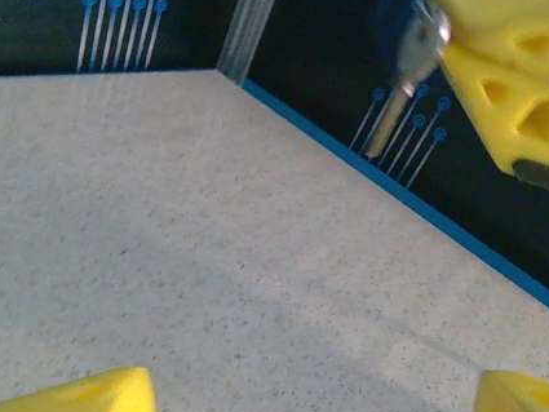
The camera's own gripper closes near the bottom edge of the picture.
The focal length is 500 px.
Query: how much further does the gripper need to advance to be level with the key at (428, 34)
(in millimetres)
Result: 27
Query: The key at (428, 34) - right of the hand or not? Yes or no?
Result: Yes.
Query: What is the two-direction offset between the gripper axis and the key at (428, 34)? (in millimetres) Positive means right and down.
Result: (20, -60)
